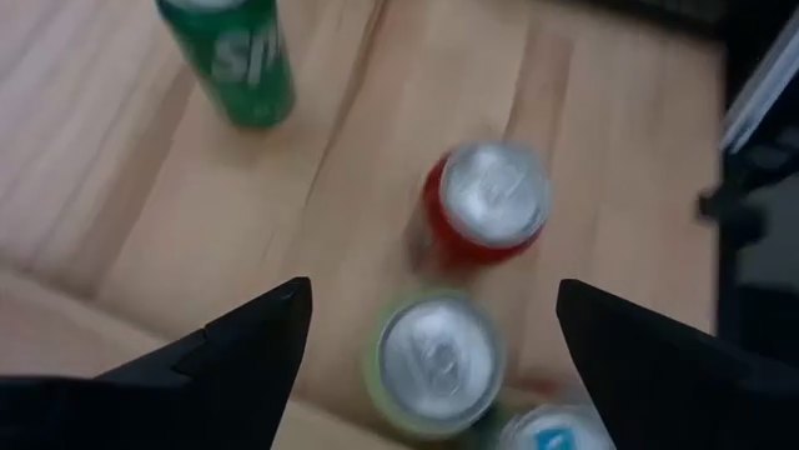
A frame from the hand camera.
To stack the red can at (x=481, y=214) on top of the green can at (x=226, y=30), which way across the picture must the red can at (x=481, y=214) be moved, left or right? left
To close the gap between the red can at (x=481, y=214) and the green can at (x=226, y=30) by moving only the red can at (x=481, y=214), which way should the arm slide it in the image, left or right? left
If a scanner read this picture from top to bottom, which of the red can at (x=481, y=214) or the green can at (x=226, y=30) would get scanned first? the green can
